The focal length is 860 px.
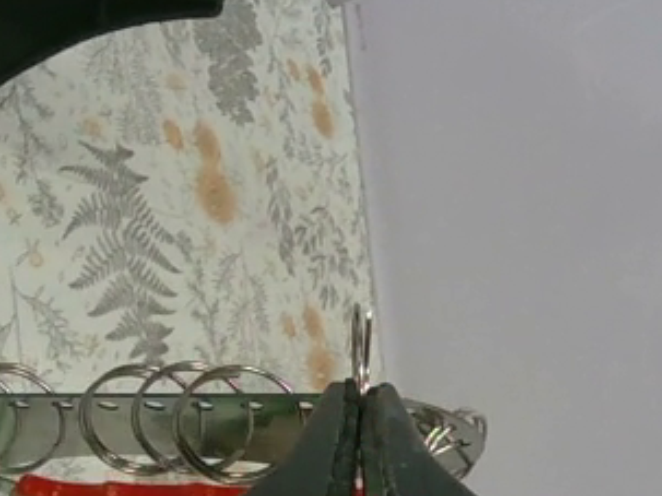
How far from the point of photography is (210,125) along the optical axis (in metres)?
0.666

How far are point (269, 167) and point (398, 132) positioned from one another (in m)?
0.223

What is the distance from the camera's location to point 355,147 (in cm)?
88.0

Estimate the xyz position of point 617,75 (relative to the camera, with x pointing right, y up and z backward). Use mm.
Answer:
(264, 158, -784)

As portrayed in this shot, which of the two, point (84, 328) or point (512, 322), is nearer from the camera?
point (84, 328)

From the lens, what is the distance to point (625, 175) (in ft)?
2.472

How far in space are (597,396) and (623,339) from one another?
0.175 feet

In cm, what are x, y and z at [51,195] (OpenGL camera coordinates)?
(-16.1, 3.0, -50.4)

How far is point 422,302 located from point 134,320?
0.366m

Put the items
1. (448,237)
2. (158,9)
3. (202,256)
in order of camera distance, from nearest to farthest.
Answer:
(158,9) → (202,256) → (448,237)

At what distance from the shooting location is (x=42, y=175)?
19.81 inches

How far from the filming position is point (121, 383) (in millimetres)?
509

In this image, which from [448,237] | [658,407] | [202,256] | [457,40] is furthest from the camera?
[457,40]

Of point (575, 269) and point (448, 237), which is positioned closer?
point (575, 269)

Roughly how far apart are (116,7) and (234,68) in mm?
441

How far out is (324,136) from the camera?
0.826 metres

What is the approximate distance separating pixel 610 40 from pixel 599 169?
127mm

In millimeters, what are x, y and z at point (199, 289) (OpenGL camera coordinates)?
(-90, -29, -598)

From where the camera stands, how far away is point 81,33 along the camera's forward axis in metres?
0.293

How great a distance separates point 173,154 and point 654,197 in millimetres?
410

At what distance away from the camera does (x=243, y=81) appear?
727 millimetres

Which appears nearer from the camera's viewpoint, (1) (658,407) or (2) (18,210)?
(2) (18,210)

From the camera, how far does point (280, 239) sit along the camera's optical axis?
2.318 feet
